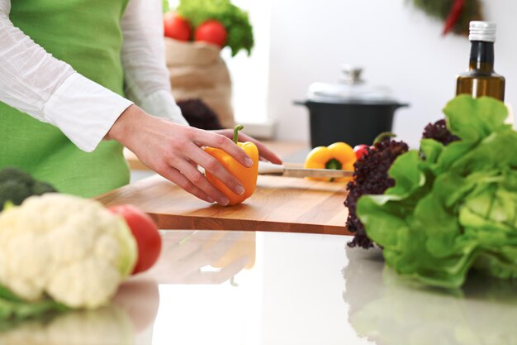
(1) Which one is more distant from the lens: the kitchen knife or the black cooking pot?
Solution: the black cooking pot
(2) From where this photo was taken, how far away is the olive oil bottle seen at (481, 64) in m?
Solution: around 2.01 m
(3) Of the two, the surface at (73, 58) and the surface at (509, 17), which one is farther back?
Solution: the surface at (509, 17)
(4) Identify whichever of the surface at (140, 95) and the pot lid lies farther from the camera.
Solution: the pot lid
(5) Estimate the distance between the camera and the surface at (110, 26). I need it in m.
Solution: around 2.38 m
